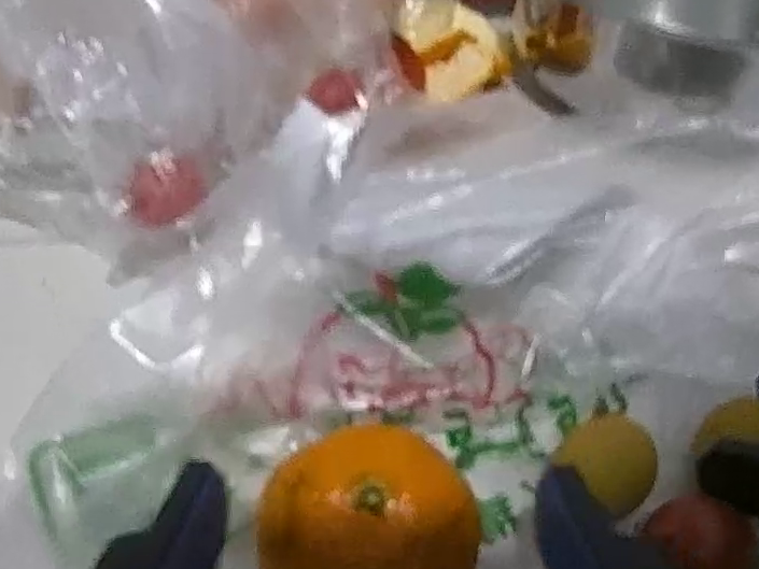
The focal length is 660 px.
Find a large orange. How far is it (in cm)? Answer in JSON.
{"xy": [370, 524], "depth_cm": 11.1}
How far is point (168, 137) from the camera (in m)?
0.207
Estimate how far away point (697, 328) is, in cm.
16.9
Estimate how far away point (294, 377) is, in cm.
15.5
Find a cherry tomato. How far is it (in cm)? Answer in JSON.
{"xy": [705, 539], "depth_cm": 12.2}
